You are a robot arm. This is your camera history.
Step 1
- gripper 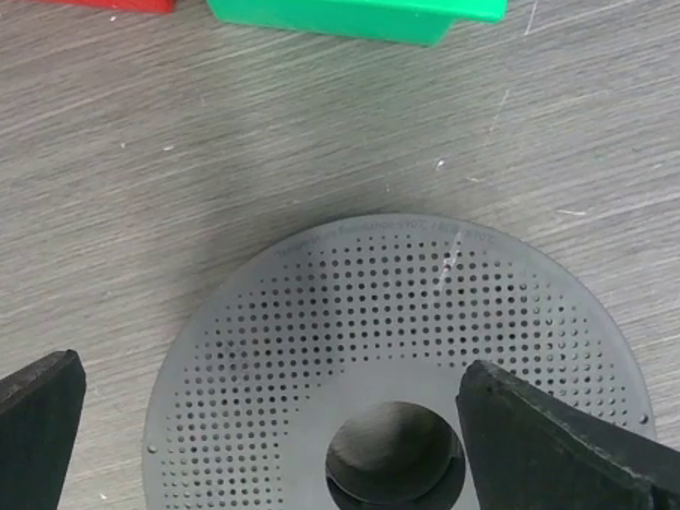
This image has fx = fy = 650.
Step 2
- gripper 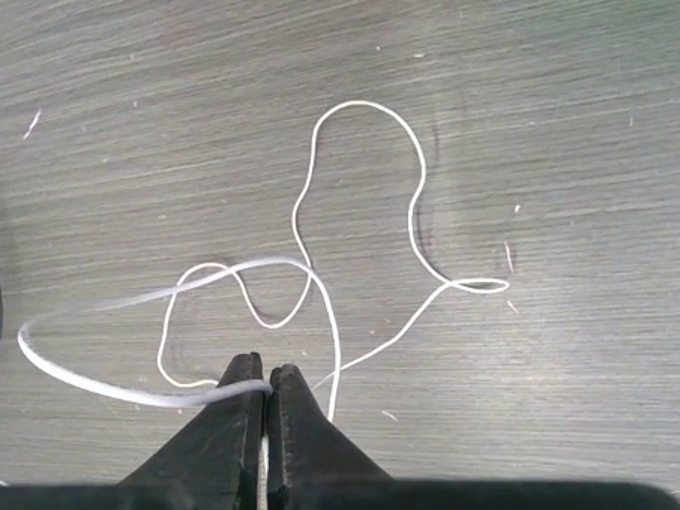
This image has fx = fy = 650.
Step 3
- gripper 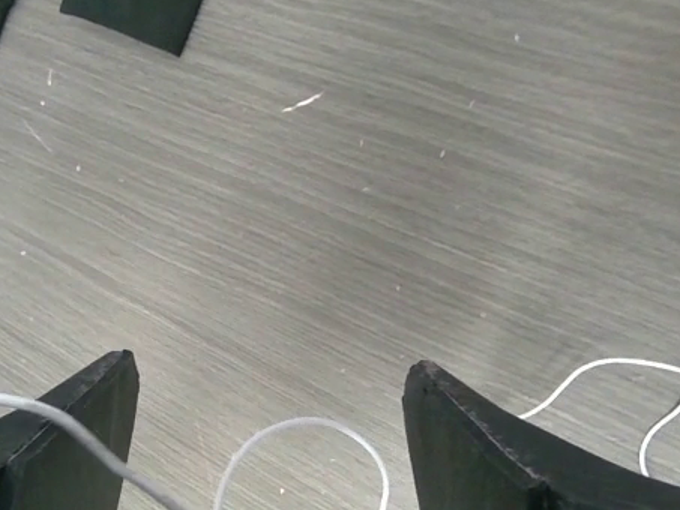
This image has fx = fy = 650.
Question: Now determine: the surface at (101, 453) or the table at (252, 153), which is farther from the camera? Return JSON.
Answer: {"result": "table at (252, 153)"}

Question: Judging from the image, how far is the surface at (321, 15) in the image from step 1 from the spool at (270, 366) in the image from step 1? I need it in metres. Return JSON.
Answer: {"result_m": 0.14}

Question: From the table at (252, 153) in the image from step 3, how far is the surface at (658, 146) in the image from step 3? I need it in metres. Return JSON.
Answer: {"result_m": 0.20}

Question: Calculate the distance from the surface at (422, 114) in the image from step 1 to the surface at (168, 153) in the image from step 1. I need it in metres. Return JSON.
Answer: {"result_m": 0.12}

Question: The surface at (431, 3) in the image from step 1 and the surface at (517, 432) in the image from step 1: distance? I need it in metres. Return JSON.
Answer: {"result_m": 0.16}

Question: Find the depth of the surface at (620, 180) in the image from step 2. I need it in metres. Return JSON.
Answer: {"result_m": 0.32}

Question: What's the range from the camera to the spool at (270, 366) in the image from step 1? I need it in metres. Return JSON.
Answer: {"result_m": 0.25}

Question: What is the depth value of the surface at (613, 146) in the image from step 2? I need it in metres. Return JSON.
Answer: {"result_m": 0.32}

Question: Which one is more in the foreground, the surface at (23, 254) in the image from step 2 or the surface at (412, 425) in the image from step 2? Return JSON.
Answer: {"result": "surface at (412, 425) in the image from step 2"}

